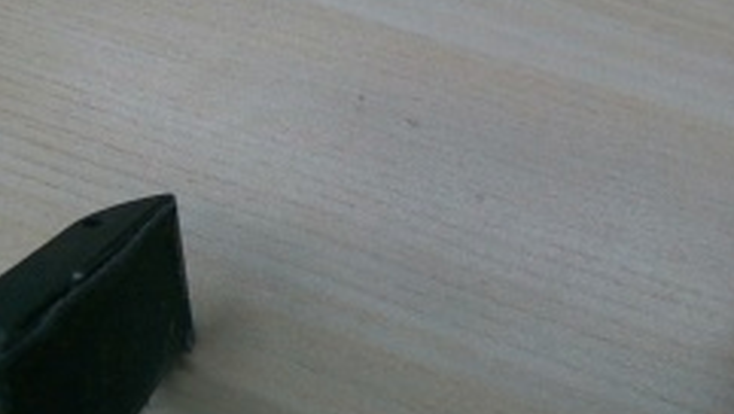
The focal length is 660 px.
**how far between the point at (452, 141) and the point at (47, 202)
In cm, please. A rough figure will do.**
About 7 centimeters, straight-line.

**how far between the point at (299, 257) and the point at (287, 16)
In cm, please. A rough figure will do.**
About 5 centimeters, straight-line.

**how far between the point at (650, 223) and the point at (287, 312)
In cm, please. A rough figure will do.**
About 6 centimeters, straight-line.

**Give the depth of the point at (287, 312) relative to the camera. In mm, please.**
It's roughly 103 millimeters from the lens.

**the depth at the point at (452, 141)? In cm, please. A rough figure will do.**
It's about 11 centimeters away.

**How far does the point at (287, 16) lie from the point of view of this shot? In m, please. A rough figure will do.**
0.13 meters.

